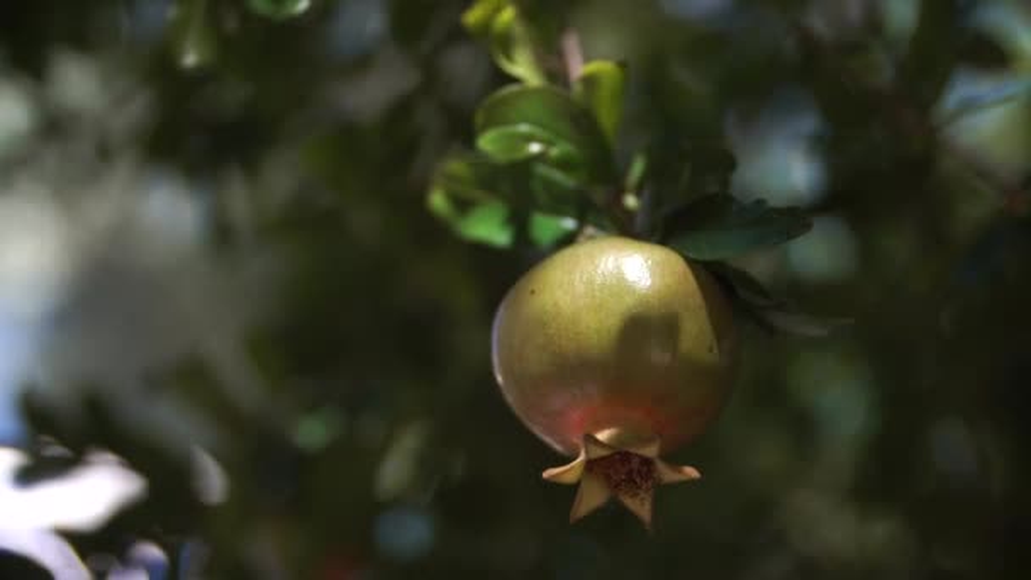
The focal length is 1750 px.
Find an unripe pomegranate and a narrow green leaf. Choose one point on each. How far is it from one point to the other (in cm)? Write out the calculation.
Unripe pomegranate: pixel (614, 363), depth ≈ 47.0 cm
Narrow green leaf: pixel (731, 228), depth ≈ 49.5 cm
Offset across the image ≈ 5.1 cm
Depth offset = 49.5 - 47.0 = 2.5 cm
Distance = sqrt(offset across the image^2 + depth offset^2) = sqrt(5.1^2 + 2.5^2) = 5.7 cm
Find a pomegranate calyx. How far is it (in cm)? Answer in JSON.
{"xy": [618, 477], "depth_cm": 49.6}
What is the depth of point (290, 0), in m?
0.585
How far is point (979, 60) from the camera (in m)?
0.729
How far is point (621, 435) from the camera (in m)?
0.479
